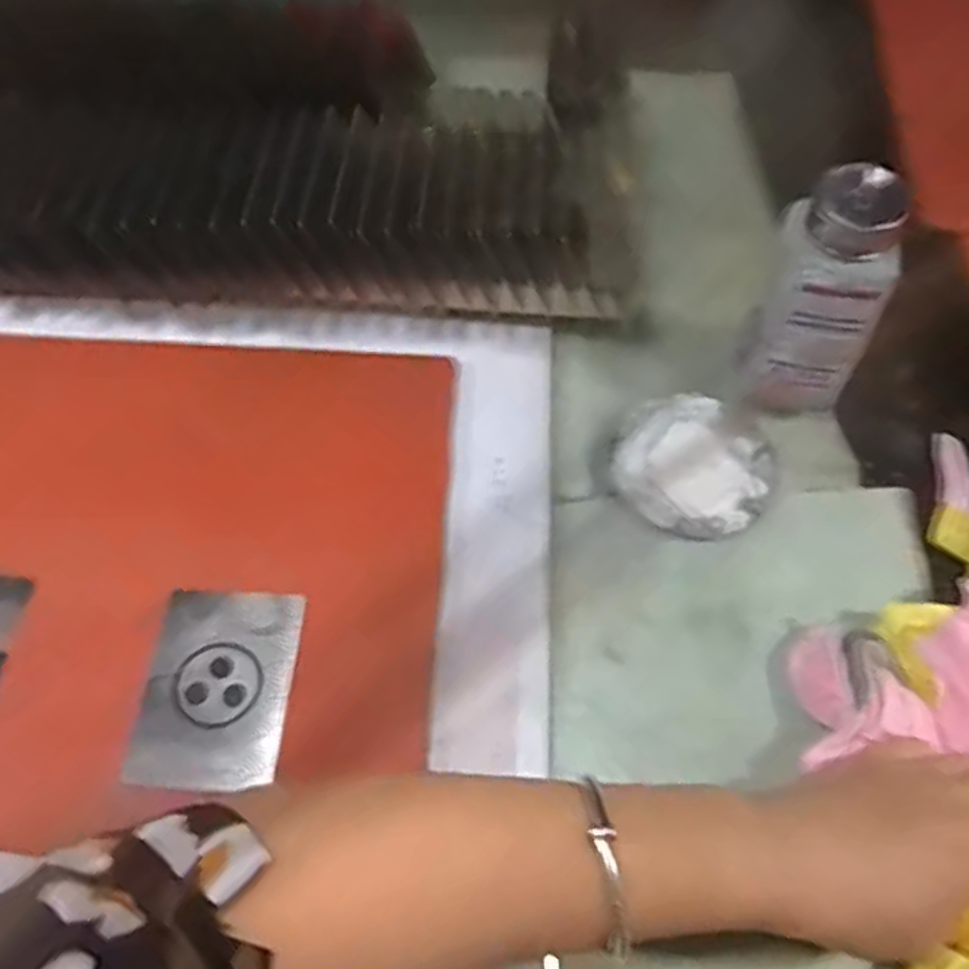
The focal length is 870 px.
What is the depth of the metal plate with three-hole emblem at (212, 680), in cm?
38.2
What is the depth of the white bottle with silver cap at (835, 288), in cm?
42.9
